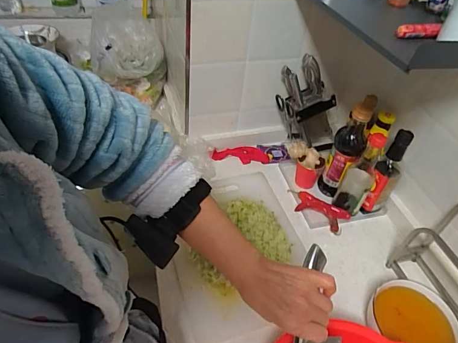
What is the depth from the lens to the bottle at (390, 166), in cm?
81.0
